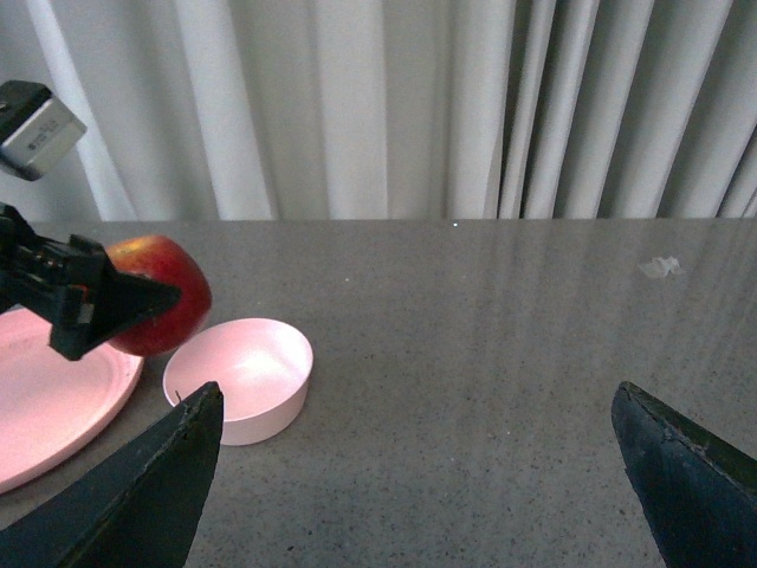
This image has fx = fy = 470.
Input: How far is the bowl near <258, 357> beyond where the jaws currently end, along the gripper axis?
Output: 27.8 cm
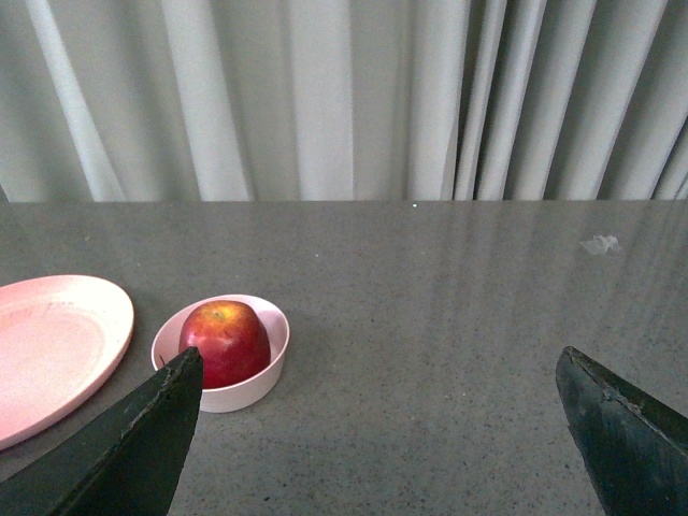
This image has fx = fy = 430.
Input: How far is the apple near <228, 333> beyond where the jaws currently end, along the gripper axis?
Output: 19.7 cm
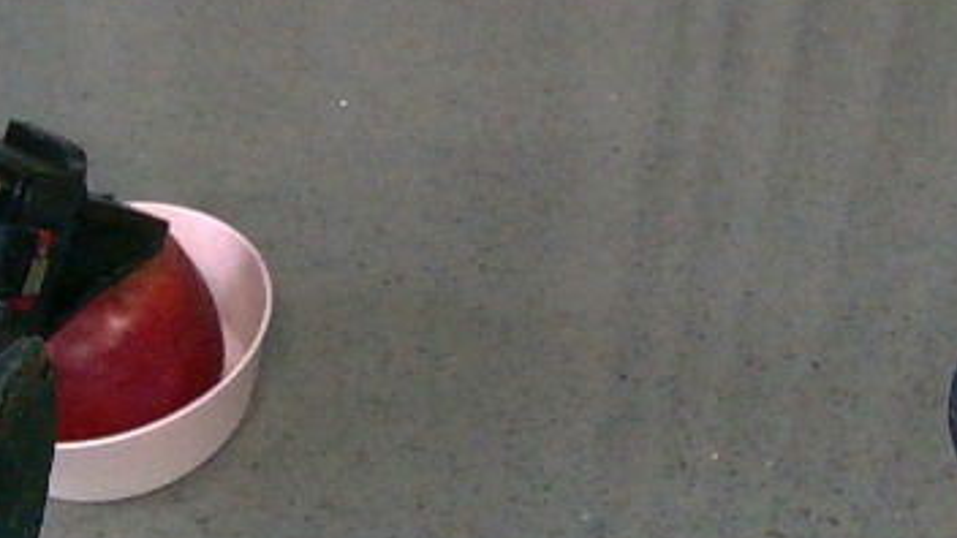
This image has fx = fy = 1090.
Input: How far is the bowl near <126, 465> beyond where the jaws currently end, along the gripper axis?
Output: 17.6 cm
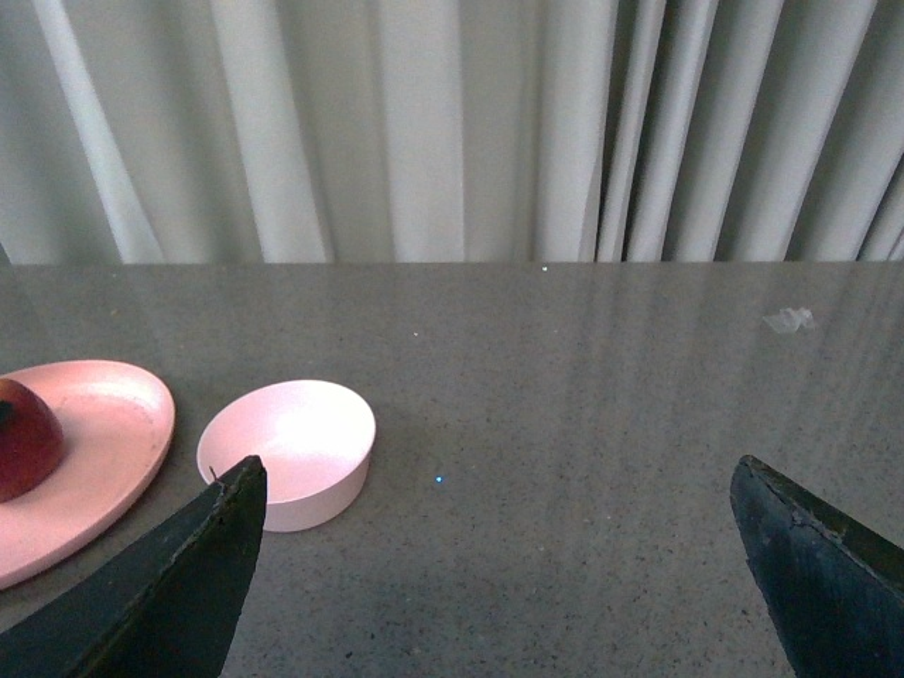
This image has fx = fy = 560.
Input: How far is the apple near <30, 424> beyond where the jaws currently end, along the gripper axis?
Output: 23.6 cm
